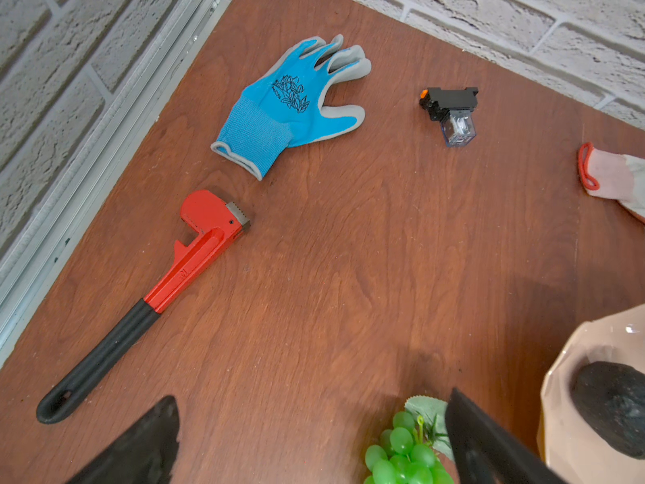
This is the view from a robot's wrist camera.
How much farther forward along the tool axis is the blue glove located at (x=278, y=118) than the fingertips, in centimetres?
28
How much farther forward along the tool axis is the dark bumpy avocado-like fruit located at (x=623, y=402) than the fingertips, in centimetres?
9
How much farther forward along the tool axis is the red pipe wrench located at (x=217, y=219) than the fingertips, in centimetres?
19
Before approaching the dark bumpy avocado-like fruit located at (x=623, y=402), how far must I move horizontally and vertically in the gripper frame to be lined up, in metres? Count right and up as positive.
[0.26, -0.12]
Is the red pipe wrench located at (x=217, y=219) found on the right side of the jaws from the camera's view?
No.
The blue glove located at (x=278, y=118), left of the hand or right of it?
left
